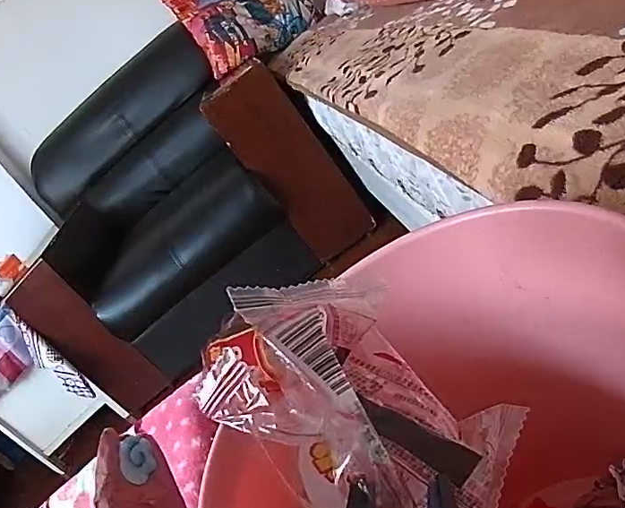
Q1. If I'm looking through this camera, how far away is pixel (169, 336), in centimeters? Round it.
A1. 144 centimeters

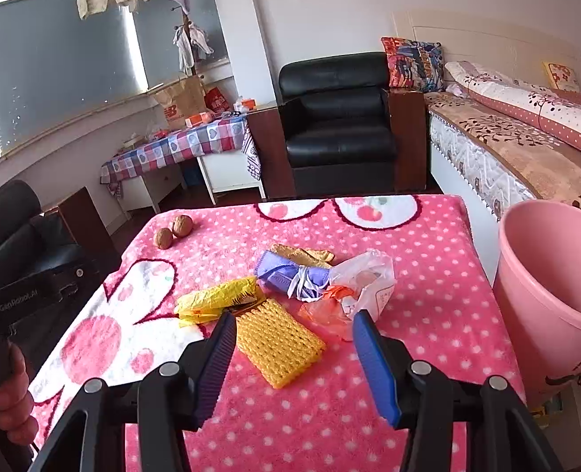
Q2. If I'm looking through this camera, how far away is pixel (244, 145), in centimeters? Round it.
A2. 141 centimeters

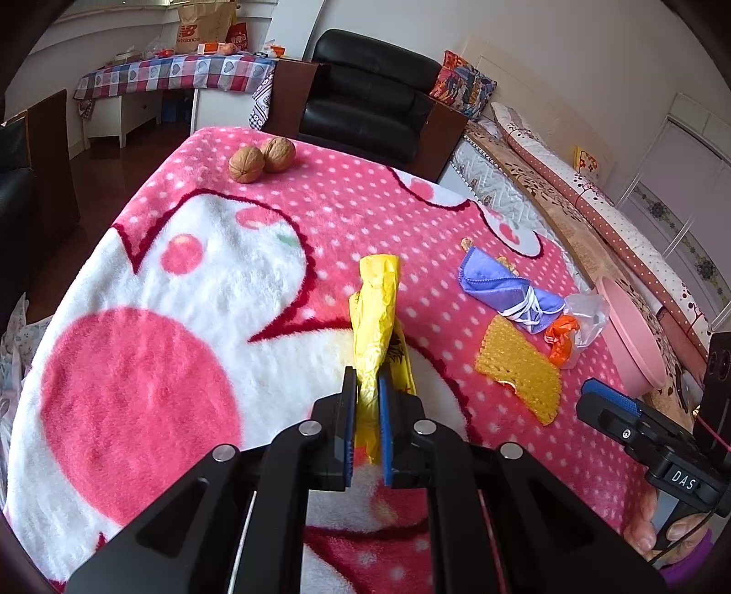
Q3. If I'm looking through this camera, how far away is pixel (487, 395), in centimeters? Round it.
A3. 16 centimeters

